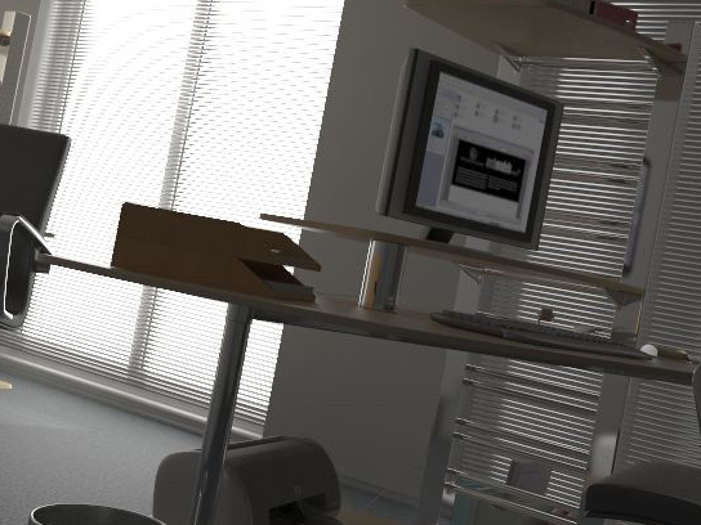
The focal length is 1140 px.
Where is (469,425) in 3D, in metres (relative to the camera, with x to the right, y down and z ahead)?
(0.32, 0.44, 3.09)

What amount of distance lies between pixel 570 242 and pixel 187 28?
2377 millimetres

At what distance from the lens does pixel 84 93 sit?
5.85 metres

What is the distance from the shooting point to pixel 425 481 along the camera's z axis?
123 inches

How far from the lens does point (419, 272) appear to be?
425 centimetres

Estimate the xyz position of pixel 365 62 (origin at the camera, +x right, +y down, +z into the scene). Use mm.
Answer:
(59, -796, 4528)

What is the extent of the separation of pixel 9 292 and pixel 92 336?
6.77ft

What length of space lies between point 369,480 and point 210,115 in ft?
6.00

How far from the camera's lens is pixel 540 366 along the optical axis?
13.1 ft

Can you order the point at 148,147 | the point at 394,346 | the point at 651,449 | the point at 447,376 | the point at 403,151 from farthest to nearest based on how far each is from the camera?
the point at 148,147 > the point at 394,346 > the point at 651,449 > the point at 447,376 > the point at 403,151

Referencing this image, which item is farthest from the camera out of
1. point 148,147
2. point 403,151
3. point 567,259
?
point 148,147

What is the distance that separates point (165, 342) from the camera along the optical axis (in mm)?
5121

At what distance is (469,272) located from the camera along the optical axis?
3040 millimetres

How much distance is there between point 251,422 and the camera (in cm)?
475

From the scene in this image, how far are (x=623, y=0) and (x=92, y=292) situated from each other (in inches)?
112

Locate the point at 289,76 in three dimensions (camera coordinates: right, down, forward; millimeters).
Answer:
(-261, -797, 4886)

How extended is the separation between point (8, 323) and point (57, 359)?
96.7 inches

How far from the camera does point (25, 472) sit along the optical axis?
356 cm

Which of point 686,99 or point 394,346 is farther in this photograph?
point 394,346

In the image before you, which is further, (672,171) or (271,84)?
(271,84)

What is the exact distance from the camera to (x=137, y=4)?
5.69 meters

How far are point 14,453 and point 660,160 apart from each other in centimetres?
230

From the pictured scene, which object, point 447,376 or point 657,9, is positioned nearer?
point 447,376
